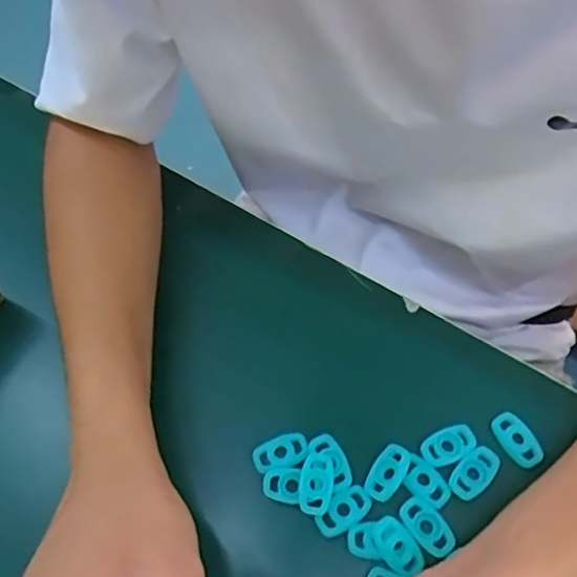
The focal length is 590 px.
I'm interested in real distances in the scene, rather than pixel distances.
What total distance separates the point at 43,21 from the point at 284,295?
2.520m

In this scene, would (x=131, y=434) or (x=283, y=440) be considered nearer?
(x=131, y=434)

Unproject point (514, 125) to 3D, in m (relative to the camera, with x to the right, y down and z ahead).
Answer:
(0.110, -0.079, 0.287)

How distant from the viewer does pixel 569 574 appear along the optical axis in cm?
24.7

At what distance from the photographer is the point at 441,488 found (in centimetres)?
32.8

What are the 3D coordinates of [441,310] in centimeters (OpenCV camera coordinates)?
(11.5, 1.6, 44.6)

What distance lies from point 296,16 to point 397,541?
0.274m

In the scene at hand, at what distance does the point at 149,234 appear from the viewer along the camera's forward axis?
375 mm

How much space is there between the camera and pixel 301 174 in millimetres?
446

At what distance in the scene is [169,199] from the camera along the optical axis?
414 mm

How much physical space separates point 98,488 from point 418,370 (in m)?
0.277

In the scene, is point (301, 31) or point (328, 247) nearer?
point (301, 31)

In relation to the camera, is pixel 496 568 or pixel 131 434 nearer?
pixel 496 568

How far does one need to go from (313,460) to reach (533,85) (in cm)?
22.1

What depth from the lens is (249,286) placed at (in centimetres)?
44.6

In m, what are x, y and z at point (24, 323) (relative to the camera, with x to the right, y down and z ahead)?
(-0.188, 0.025, 0.421)

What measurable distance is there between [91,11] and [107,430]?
8.58 inches

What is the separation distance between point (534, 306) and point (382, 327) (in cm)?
11.6

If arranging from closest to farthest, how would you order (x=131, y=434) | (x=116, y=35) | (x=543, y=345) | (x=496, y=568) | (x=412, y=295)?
(x=496, y=568) → (x=131, y=434) → (x=116, y=35) → (x=412, y=295) → (x=543, y=345)

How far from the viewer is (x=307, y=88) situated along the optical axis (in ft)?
1.130

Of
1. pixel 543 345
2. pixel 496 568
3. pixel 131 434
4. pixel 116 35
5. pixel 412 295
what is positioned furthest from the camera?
pixel 543 345

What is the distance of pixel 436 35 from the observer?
255 millimetres

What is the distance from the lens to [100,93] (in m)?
0.333
